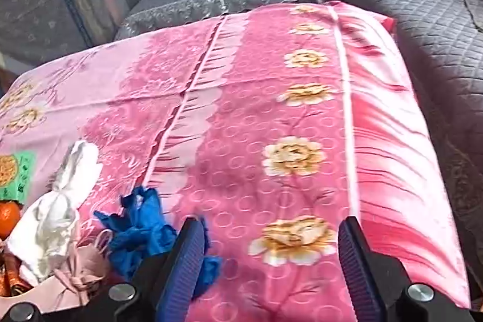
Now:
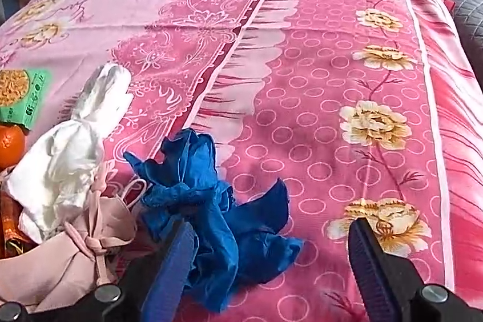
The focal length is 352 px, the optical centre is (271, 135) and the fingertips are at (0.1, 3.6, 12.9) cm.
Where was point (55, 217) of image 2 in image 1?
[46, 266]
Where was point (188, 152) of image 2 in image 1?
[139, 203]
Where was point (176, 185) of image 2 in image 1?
[129, 229]
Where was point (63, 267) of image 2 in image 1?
[55, 301]
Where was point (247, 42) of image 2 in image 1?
[191, 103]
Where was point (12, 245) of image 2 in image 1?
[16, 291]
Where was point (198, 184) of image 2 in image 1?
[146, 226]
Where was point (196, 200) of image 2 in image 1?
[143, 238]
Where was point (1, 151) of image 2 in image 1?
[1, 222]
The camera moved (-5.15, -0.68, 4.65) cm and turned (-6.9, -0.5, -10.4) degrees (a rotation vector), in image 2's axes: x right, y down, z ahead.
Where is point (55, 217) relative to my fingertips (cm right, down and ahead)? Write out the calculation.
In image 1: (46, 266)
Lens distortion: too large to triangulate
Estimated depth ≈ 16.5 cm
Right of the camera ≈ -12.1 cm
Down from the camera ≈ 4.6 cm
Offset = (right, down, depth) - fingertips = (-12.1, 4.6, 16.5) - (0.1, 3.6, 12.9) = (-12.2, 1.0, 3.6) cm
Between the fingers? no
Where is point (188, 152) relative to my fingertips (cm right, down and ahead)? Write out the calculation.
In image 1: (139, 203)
Lens distortion: too large to triangulate
Estimated depth ≈ 19.2 cm
Right of the camera ≈ -4.7 cm
Down from the camera ≈ 0.9 cm
Offset = (right, down, depth) - fingertips = (-4.7, 0.9, 19.2) - (0.1, 3.6, 12.9) = (-4.8, -2.7, 6.3) cm
Between the fingers? no
